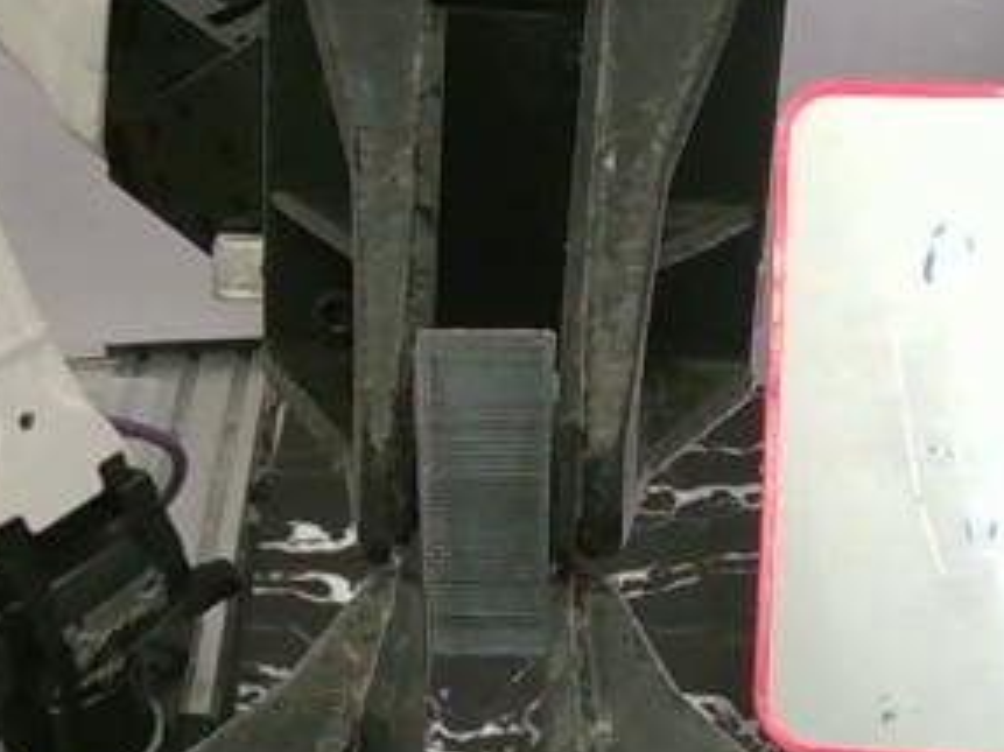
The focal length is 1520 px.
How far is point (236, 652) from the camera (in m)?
0.693
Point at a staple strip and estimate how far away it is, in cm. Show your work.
Position in the image: (495, 484)
Opposite edges: (486, 330), (486, 662)
Size in the image = 662 - 330 = 332 px
Real size ≈ 3.1 cm
Depth = focal length * real size / size in the image = 1520 * 3.1 / 332 = 14.2 cm
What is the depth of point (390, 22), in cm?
17.0
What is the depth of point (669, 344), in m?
0.210
